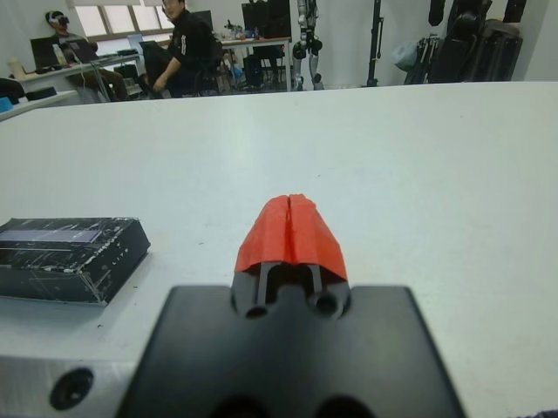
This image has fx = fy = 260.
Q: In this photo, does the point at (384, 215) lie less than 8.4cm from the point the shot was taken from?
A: Nope.
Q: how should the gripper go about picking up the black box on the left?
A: open the fingers, line them up across one of its narrower dimensions, and close gently so it doesn't get crushed.
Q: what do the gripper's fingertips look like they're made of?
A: they look like a soft rubbery or plastic material.
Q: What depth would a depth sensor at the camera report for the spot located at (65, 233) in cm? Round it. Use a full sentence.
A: Measured from the camera, the spot located at (65, 233) is 17cm away.
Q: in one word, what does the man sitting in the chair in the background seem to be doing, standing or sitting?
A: sitting
